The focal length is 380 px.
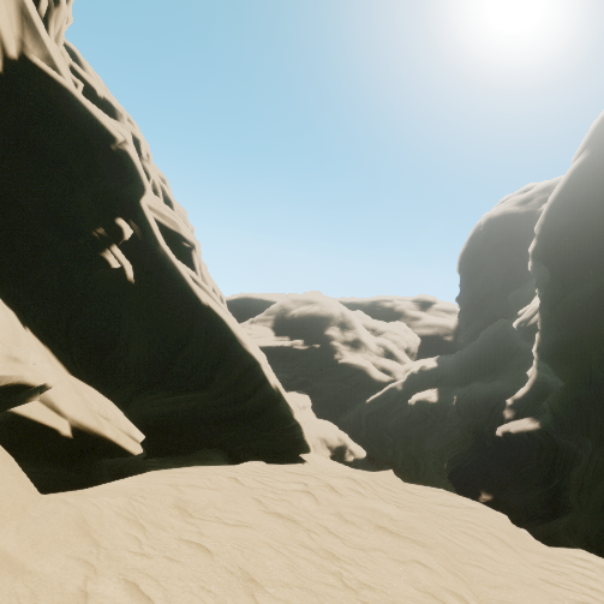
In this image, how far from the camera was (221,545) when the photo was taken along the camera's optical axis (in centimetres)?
389

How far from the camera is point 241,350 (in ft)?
48.3

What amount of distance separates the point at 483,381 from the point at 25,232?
1988 inches

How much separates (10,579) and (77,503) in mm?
974

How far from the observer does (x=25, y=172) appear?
8.99m

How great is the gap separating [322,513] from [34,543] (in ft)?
12.1

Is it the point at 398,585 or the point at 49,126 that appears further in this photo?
the point at 49,126

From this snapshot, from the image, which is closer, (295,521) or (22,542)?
(22,542)

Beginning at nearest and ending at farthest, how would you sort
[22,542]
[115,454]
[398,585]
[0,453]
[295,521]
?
[22,542], [0,453], [398,585], [295,521], [115,454]

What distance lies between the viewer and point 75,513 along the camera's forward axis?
3604 mm

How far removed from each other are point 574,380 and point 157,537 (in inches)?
1165

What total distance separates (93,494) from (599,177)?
31.4 meters

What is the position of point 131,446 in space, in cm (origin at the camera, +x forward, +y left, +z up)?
(909, 398, -339)

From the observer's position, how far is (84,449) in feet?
27.9

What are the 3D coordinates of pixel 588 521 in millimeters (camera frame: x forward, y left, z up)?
(19680, -15118, -11574)

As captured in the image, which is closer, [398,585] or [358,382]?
[398,585]

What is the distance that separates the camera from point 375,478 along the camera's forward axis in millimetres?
7703

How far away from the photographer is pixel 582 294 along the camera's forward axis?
25.5 meters

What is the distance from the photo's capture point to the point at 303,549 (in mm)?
4371

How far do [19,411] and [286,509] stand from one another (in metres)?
5.49

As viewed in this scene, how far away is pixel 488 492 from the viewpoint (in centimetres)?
3278

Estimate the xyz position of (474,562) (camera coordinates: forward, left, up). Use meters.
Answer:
(5.46, -2.51, -3.78)

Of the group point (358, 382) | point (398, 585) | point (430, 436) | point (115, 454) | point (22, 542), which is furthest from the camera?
point (358, 382)
